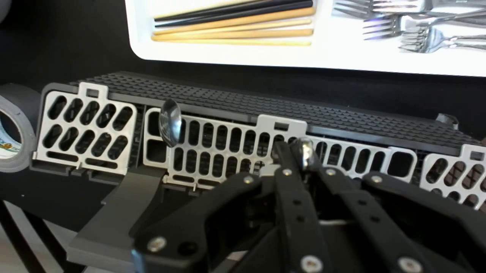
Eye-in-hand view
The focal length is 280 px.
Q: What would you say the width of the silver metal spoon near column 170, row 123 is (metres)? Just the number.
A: 0.017
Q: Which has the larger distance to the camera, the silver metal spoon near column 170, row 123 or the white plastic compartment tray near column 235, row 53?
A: white plastic compartment tray
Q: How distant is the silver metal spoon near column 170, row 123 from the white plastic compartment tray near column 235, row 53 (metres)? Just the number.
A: 0.164
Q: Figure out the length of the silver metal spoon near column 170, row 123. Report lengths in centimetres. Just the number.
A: 3.8
